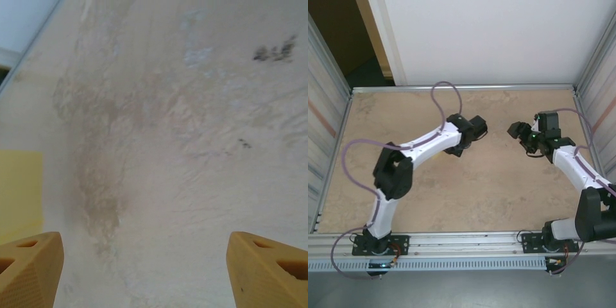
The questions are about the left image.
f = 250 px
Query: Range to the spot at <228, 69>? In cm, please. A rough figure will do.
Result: ~22cm
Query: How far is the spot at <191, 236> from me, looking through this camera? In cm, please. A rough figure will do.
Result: ~25cm
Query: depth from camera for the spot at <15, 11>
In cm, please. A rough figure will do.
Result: ~47cm
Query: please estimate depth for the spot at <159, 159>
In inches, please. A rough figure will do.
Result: ~11in
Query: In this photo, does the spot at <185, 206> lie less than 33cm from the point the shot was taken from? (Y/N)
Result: Y
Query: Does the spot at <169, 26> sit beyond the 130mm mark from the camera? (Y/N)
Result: Y
